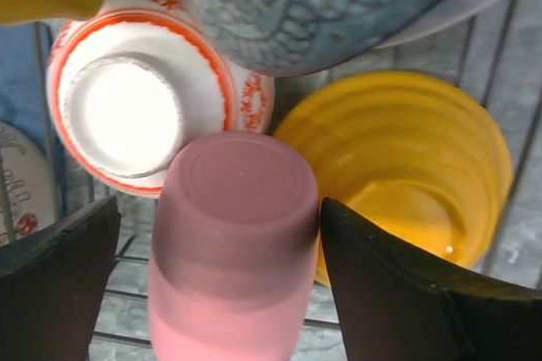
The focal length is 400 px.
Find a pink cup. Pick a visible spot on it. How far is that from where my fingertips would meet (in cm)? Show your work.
Where the fingertips would meet: at (217, 208), depth ≈ 14.9 cm
Pink cup: at (234, 258), depth ≈ 12.6 cm
Ahead = object depth - fingertip depth = 12.6 - 14.9 = -2.3 cm
Right of the fingertips ≈ 0.6 cm
Down from the fingertips ≈ 1.3 cm
Distance = sqrt(ahead^2 + right^2 + down^2) = sqrt((-2.3)^2 + 0.6^2 + 1.3^2) = 2.7 cm
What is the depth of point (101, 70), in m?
0.15
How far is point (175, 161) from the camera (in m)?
0.14
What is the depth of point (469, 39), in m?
0.20
